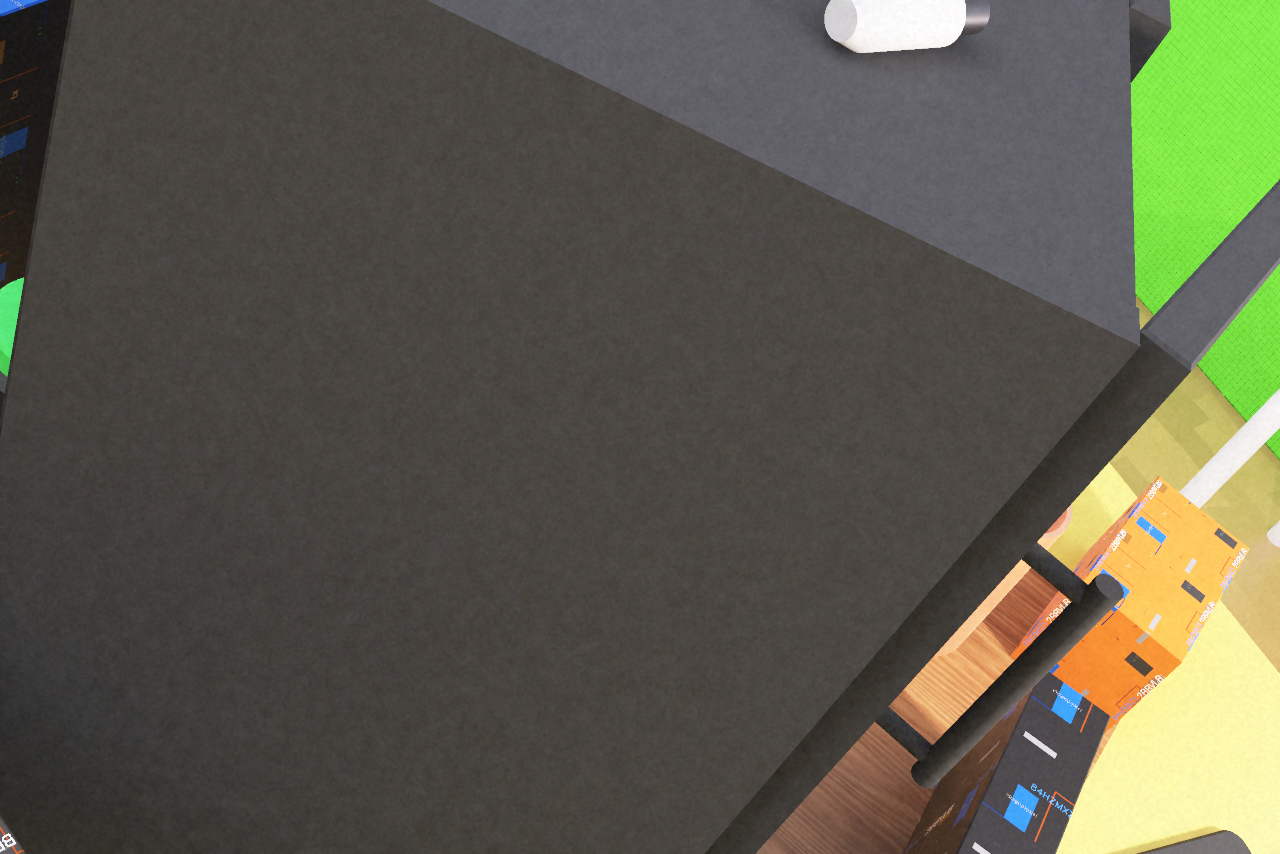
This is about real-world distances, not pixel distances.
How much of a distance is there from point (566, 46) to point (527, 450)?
0.361 ft

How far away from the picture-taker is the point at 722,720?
459 mm

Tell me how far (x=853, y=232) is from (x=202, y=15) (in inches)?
5.75

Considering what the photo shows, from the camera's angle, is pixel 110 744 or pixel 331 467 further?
pixel 110 744

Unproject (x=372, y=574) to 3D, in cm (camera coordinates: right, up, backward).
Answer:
(-7.5, -4.1, -45.1)

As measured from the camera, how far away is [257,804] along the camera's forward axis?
0.540 metres

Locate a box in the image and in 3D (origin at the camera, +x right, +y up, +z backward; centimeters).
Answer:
(1157,603), at (27.9, -9.5, -87.1)

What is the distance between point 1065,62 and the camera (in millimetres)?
427

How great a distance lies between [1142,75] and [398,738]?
6.931ft

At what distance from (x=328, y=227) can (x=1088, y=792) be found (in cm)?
63.0

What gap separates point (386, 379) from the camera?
0.401 metres

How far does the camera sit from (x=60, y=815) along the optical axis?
572 millimetres

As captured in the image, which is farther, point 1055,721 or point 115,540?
point 1055,721

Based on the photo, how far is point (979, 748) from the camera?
787mm

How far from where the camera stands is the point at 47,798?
1.860ft

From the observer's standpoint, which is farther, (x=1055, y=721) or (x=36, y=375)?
(x=1055, y=721)

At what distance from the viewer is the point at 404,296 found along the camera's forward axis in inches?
15.06

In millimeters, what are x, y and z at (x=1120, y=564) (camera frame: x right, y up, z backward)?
(262, -75, -881)
